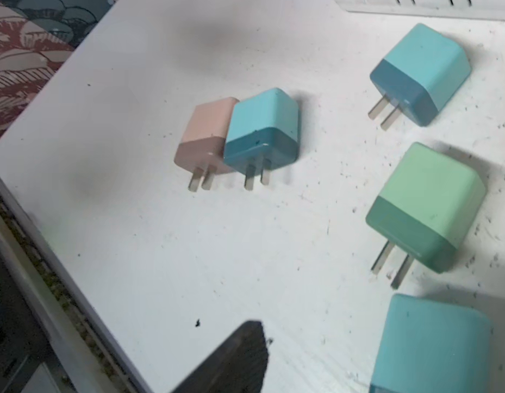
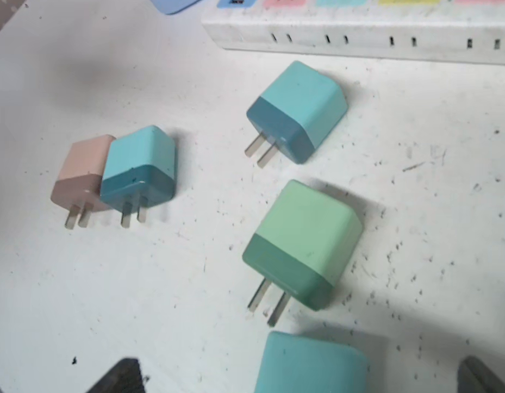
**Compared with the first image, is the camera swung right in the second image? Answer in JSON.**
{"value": "yes"}

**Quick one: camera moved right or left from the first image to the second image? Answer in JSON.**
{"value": "right"}

